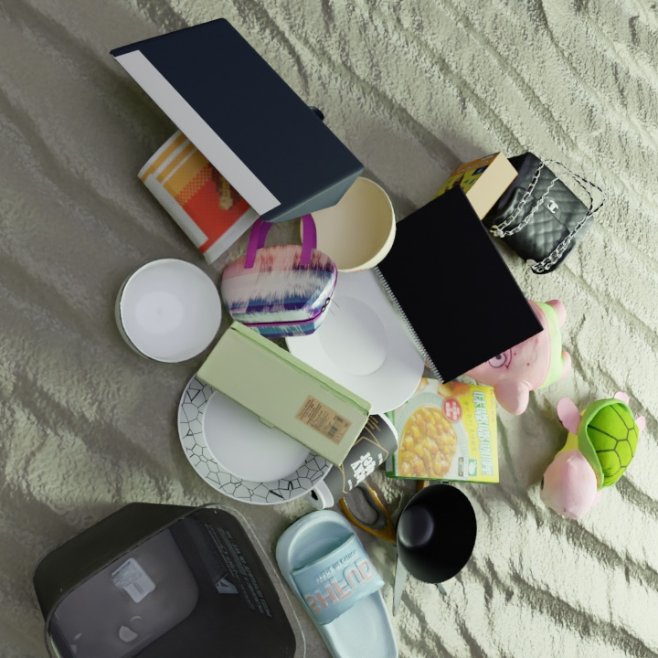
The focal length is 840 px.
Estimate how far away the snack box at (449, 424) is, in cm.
110.7
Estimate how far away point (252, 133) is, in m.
0.896
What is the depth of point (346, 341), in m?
1.032
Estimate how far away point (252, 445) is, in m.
0.957
